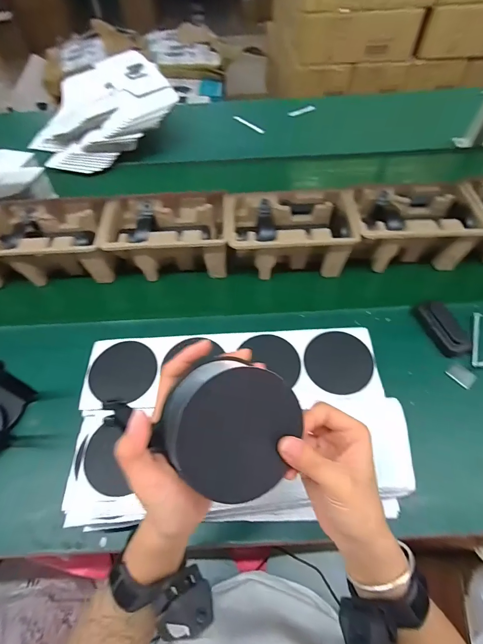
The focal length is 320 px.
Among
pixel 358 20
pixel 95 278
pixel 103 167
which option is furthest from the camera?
pixel 358 20

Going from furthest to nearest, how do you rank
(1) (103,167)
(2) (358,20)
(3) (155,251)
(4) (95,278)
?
(2) (358,20)
(1) (103,167)
(4) (95,278)
(3) (155,251)

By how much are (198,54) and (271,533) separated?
2.510m

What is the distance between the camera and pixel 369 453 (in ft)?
0.871

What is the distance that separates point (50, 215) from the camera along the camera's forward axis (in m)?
0.632

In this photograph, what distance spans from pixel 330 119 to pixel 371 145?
0.208 metres

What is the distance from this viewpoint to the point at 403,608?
0.260m

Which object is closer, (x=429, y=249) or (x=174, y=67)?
(x=429, y=249)

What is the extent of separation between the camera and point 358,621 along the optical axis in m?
0.250

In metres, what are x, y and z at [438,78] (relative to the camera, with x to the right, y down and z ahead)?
(0.913, -1.128, 1.503)

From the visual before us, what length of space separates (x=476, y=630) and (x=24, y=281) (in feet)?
3.718

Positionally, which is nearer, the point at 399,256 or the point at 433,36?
the point at 399,256

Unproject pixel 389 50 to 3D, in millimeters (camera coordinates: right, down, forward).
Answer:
(660, -1213, 1448)

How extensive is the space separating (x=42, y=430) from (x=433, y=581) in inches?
33.70

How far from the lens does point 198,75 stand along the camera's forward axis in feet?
6.567

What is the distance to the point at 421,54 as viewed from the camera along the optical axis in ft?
4.811

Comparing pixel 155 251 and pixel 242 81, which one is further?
pixel 242 81

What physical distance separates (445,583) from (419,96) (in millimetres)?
1535

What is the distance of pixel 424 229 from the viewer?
0.570 metres

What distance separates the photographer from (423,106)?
124.5 cm

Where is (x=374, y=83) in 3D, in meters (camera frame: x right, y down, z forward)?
(0.629, -1.128, 1.535)

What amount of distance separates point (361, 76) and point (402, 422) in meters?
1.716

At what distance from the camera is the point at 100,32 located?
207.1 cm
